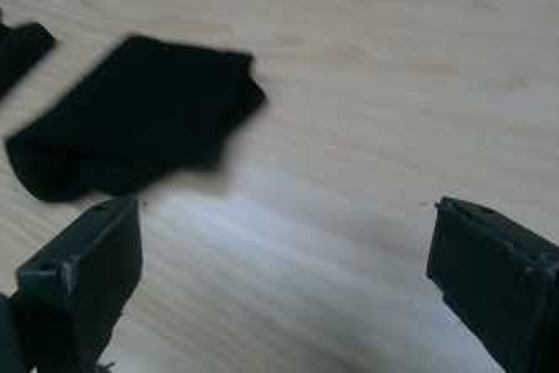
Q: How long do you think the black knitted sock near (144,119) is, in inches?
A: Approx. 4.9 inches
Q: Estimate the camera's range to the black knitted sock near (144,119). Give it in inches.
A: Approx. 7.2 inches
